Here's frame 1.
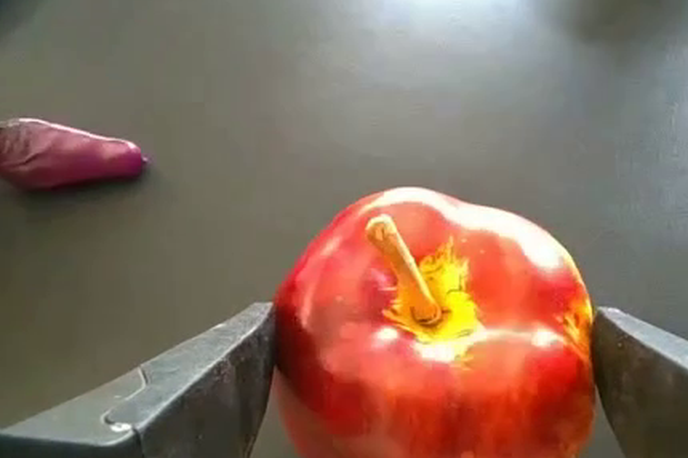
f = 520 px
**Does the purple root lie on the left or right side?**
left

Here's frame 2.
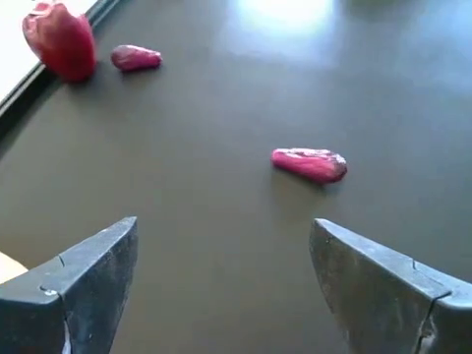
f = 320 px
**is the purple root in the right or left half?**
right

